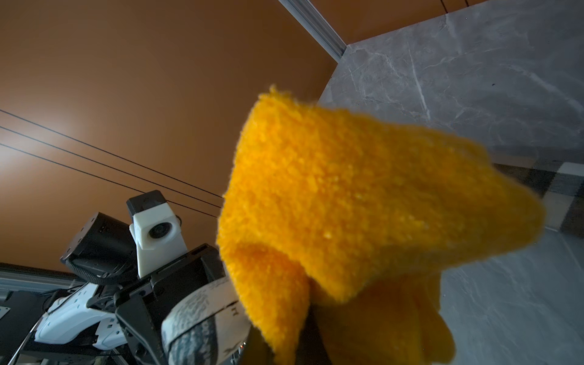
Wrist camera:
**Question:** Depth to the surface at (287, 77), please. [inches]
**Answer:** 26.8 inches

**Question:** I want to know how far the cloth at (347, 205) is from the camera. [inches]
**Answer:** 2.2 inches

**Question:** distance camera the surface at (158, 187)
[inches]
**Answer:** 25.4 inches

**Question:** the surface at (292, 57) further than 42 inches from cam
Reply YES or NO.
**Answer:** NO

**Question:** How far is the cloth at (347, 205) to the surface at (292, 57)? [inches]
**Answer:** 28.3 inches

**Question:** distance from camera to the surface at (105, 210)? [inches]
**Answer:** 24.0 inches

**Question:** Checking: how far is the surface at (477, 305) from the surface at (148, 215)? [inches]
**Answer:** 14.3 inches

